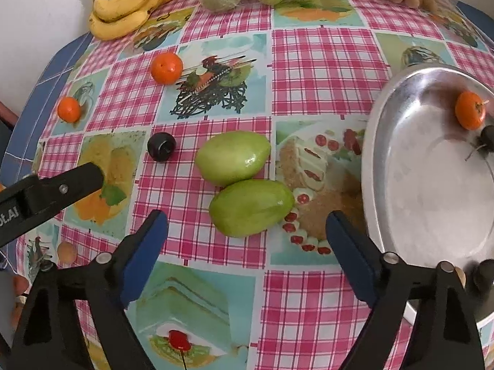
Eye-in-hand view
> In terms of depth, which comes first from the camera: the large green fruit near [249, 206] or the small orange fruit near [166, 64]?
large green fruit
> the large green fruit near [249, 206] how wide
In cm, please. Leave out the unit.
3.4
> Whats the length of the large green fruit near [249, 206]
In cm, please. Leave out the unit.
5.4
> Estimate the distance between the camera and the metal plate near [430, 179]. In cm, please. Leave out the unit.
13.6
